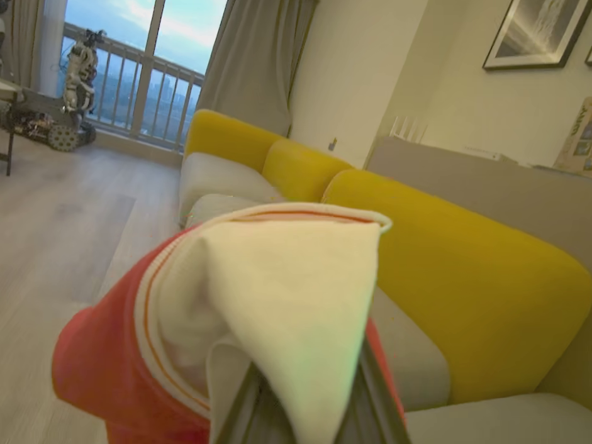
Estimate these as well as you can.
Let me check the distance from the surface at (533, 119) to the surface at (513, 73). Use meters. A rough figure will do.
roughly 0.30 m

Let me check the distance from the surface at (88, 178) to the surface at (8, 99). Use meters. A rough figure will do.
roughly 0.64 m

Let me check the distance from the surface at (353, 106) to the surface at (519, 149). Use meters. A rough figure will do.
roughly 1.17 m

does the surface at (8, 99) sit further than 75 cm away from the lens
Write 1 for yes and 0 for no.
1

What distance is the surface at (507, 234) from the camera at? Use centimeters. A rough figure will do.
82 cm from the camera.

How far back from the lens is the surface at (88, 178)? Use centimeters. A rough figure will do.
The depth is 219 cm.

